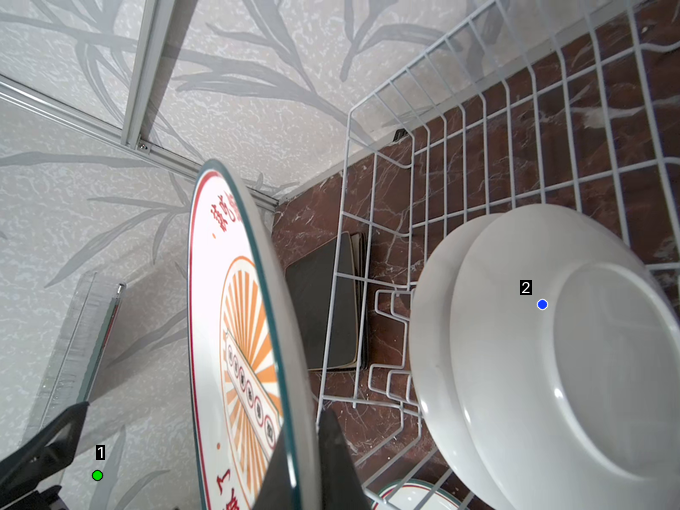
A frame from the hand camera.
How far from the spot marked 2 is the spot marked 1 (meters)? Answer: Best guess: 0.809 m.
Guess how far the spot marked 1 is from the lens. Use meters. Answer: Looks like 0.528 m.
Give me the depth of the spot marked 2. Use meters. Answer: Roughly 0.177 m.
